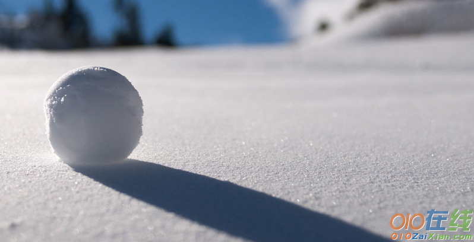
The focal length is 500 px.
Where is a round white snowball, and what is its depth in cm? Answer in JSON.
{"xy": [92, 116], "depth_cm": 43.3}
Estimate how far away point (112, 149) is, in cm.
44.3
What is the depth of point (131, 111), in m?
0.452
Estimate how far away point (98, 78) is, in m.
0.444
